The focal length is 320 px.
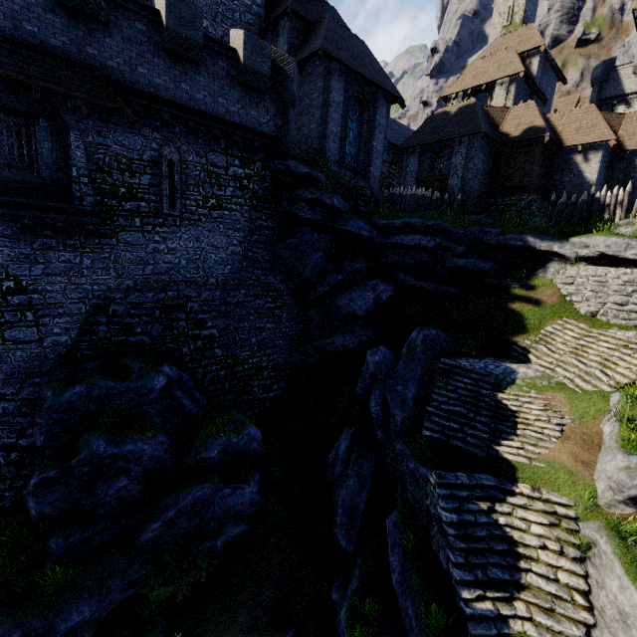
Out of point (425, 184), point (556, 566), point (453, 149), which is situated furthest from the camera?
point (425, 184)

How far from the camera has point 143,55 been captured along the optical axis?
1145 centimetres

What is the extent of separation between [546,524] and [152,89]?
19.4 metres

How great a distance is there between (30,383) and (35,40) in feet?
36.2

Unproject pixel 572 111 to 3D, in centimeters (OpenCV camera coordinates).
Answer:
(1914, -1554, 2397)

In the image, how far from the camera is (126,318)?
42.5ft

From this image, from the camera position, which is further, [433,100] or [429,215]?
[433,100]

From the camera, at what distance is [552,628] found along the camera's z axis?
25.2ft

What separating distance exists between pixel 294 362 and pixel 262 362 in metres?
2.03

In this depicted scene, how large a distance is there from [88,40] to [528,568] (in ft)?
67.8

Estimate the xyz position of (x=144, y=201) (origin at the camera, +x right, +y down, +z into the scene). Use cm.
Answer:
(-696, -468, 1276)

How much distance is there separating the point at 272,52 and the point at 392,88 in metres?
8.78

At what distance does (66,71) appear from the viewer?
32.9ft

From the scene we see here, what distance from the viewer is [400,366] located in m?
14.4

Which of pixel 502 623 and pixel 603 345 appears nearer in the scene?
pixel 502 623

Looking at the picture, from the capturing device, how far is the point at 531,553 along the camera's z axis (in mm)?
8695

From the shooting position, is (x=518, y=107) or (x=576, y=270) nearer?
(x=576, y=270)

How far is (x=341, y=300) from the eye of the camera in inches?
693

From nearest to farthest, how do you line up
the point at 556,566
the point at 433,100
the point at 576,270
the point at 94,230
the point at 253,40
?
the point at 556,566 → the point at 94,230 → the point at 253,40 → the point at 576,270 → the point at 433,100

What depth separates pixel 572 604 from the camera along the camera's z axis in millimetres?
7949

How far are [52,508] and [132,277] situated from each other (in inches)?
327

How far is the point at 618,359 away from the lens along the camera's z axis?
1262cm

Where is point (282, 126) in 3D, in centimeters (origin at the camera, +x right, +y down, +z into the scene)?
(-177, -931, 1548)
